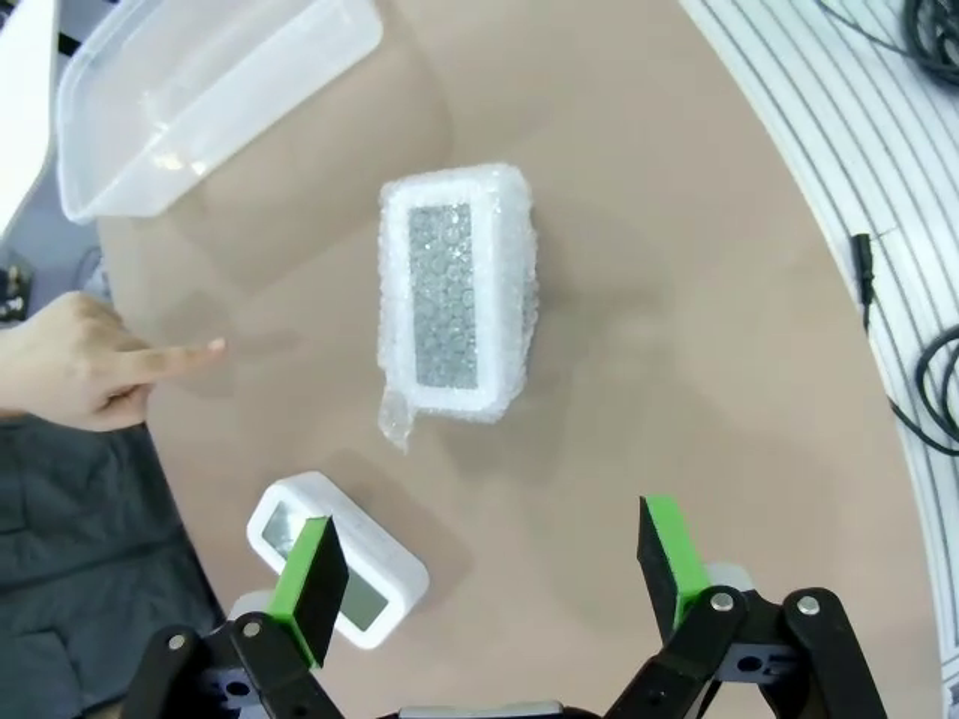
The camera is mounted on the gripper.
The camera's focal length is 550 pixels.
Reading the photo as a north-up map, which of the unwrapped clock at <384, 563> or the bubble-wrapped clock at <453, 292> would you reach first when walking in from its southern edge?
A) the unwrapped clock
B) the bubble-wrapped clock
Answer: A)
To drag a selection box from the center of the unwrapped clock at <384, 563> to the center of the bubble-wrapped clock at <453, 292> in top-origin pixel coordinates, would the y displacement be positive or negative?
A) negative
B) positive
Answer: A)
